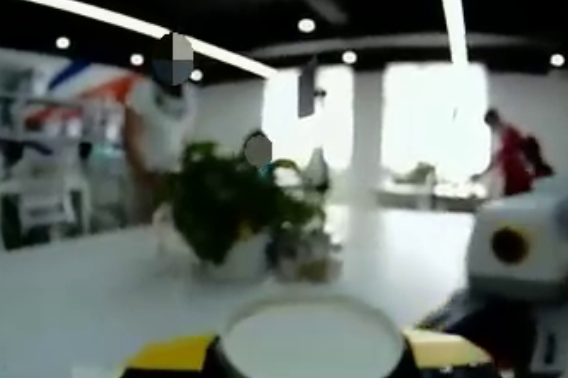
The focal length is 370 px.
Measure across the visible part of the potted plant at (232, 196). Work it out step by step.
Real size ~ 27.4 cm
Opposite edges: (186, 149), (271, 237)
Size in the image = sqrt((271 - 186)**2 + (237 - 149)**2) = 122 px
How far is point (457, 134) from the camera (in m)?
4.936
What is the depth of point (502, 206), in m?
0.202
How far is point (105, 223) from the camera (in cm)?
244.2
